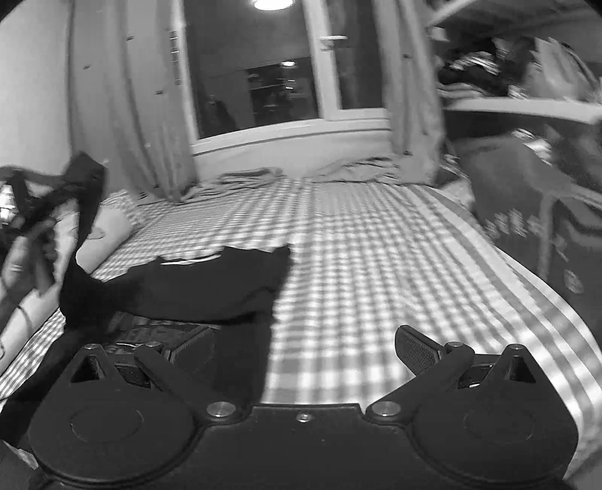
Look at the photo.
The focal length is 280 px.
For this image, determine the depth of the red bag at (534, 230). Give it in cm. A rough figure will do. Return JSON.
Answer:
{"result_cm": 40}
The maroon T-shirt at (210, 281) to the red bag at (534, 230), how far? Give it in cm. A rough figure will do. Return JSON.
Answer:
{"result_cm": 71}
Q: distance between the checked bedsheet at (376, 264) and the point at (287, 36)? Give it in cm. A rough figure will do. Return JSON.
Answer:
{"result_cm": 153}
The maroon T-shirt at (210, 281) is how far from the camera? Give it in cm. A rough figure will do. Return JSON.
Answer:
{"result_cm": 63}
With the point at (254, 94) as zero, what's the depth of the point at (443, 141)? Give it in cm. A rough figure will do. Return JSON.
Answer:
{"result_cm": -35}
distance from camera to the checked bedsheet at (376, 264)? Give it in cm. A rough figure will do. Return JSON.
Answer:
{"result_cm": 60}
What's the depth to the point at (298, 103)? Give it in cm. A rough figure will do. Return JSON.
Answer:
{"result_cm": 148}
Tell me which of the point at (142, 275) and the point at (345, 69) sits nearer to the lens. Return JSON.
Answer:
{"result": "point at (142, 275)"}
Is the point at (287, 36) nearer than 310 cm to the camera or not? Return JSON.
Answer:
{"result": true}
